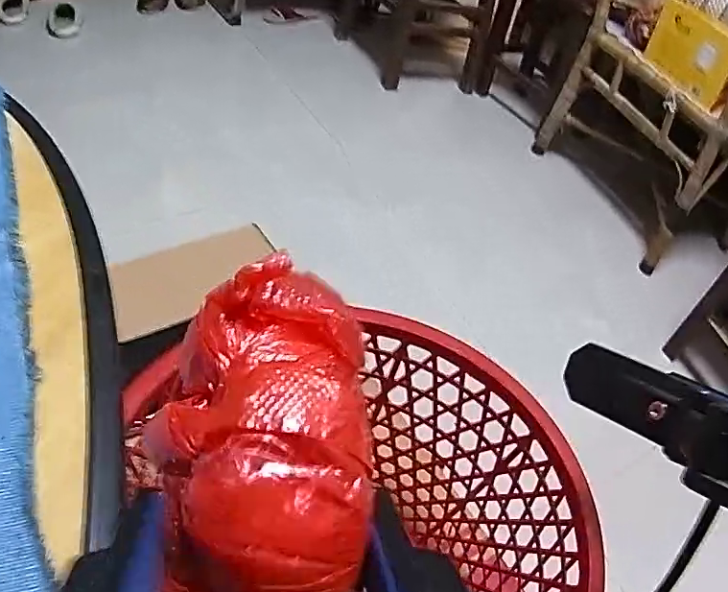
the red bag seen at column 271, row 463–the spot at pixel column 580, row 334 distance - 1.22m
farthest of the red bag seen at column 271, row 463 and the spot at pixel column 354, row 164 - the spot at pixel column 354, row 164
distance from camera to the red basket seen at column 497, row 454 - 0.31m
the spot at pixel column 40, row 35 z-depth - 1.69m
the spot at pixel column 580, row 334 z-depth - 1.22m
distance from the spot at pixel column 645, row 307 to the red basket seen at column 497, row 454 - 1.21m
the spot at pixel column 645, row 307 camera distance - 1.34m
